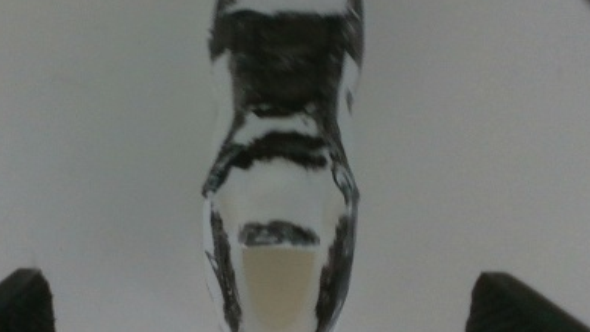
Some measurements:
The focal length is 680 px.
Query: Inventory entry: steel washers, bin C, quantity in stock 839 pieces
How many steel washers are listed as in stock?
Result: The entry lists 839 pieces in stock.
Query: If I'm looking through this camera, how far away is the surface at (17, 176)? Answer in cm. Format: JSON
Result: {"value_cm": 27.5}
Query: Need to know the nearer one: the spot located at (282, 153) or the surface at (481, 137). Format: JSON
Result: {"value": "spot located at (282, 153)"}
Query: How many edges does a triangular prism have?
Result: Nine edges
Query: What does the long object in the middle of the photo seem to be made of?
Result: Glass or shiny metal
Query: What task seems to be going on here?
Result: The gripper seems to be lining up with the object in front of it, perhaps to pick it up, though the photo doesn't make this certain.
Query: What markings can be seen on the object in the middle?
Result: It has uneven black patches and dark streaks along its edges, with pale areas between them.
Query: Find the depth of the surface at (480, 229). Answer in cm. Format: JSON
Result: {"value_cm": 27.6}
